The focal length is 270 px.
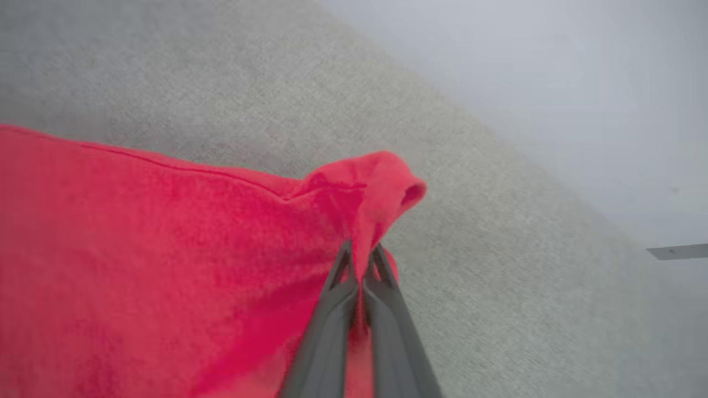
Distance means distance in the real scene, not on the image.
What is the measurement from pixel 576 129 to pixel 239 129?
1.260 feet

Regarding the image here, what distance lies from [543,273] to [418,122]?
0.15m

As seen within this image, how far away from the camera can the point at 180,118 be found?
0.19 m

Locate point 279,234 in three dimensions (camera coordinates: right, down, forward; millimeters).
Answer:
(-40, 19, 146)

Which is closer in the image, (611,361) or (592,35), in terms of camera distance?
(611,361)

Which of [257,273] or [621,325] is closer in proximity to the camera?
[257,273]

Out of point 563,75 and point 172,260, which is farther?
point 563,75

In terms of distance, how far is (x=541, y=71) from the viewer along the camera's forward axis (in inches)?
11.72

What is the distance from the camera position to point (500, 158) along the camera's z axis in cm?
22.8

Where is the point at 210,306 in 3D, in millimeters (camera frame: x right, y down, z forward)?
(-72, 54, 137)

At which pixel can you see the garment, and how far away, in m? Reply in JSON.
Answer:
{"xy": [138, 266], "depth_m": 0.140}

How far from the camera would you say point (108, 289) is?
132mm

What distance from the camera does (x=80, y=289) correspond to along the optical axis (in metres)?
0.13

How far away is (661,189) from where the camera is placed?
333 mm

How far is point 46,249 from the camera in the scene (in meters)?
0.13

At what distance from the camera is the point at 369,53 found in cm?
23.6

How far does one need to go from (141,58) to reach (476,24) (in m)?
0.32

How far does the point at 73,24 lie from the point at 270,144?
0.19 meters
